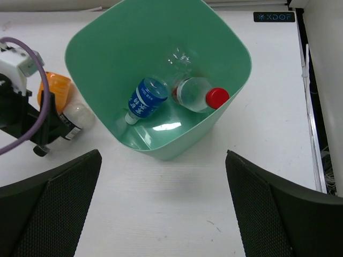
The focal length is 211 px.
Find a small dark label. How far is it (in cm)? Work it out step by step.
Position in the image: (273, 16)
Edge pixels: (253, 17), (294, 17)
Size in the image = 294 - 253 = 41 px
Real size ≈ 11.0 cm
Depth = focal length * real size / size in the image = 211 * 11.0 / 41 = 56.6 cm
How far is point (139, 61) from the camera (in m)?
0.397
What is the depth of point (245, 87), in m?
0.528
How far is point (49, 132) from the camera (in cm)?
40.5
